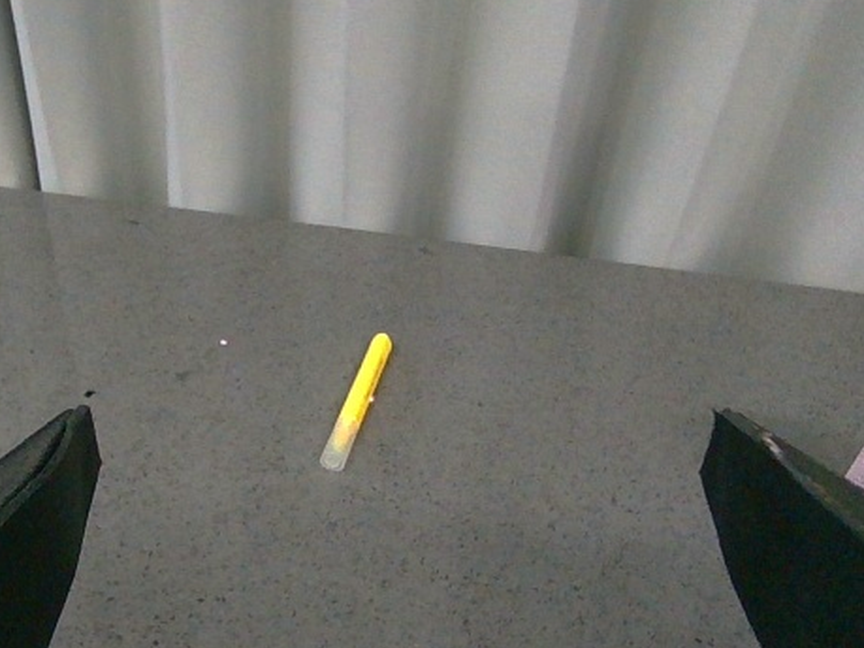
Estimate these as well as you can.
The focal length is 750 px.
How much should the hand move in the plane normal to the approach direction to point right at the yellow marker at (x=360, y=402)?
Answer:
right by 0.01 m / down by 0.25 m
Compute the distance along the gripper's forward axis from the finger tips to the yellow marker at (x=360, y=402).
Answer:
0.31 m
